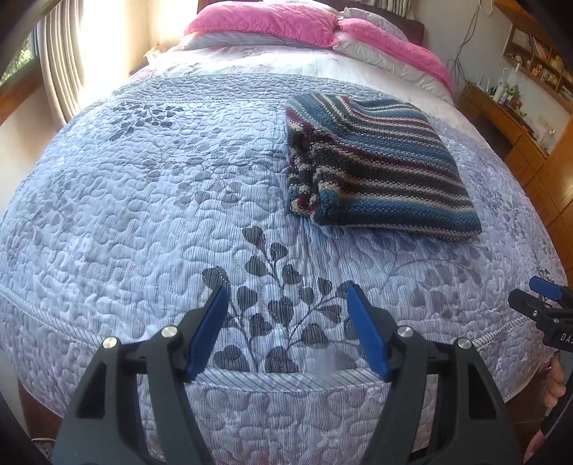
<question>Compute the depth of the striped knit garment seen at <379, 165> in camera coordinates. Measure in centimeters. Number only.</question>
<answer>23.8</answer>
<question>For this image, determine the depth of the quilted bedspread seen at <161, 200>. Measure in centimeters. Number only.</question>
<answer>24.0</answer>
<question>Tell me the distance between the quilted bedspread seen at <161, 200> and the striped knit garment seen at <379, 165>. Measure in centimeters. Number only.</question>
<answer>27.0</answer>
<question>Say whether the surface at <364, 330> sits closer to the lens than the surface at <373, 162> does.</question>
<answer>yep</answer>
<question>So how far is the surface at <373, 162> from the surface at <364, 330>, in centimeters? Number only.</question>
<answer>20.7</answer>
<question>what depth is the surface at <323, 392> at
Measure in centimeters. Number only.</question>
<answer>14.8</answer>
<question>What is the direct line distance between the surface at <171, 290> and the surface at <241, 185>, in centimeters? Number only.</question>
<answer>14.9</answer>
